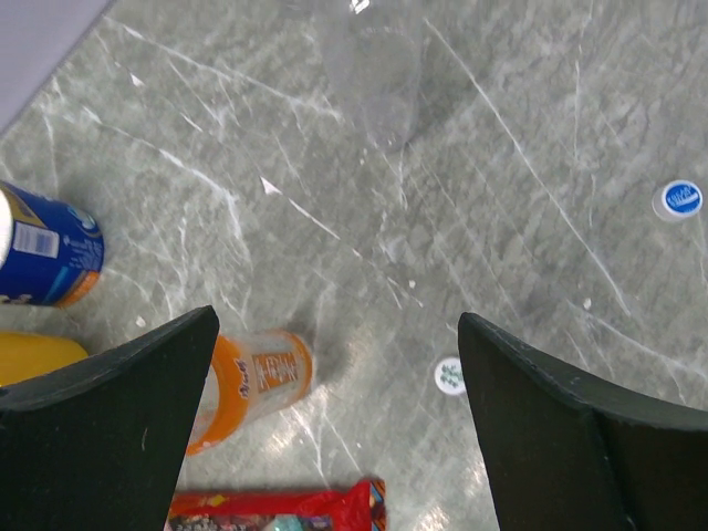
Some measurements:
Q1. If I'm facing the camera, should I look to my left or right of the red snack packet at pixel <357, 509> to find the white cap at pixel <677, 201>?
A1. Left.

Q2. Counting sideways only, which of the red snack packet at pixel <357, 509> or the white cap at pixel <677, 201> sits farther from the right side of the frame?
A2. The red snack packet.

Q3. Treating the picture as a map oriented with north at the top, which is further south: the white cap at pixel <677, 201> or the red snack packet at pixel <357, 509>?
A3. The red snack packet.

